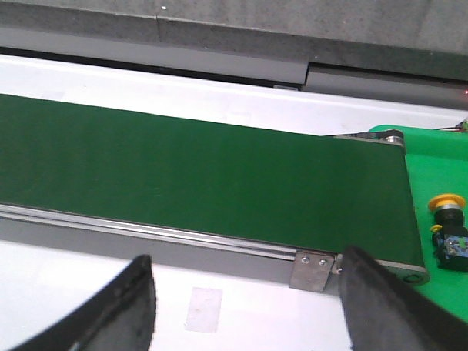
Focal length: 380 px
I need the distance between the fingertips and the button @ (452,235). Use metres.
around 0.348 m

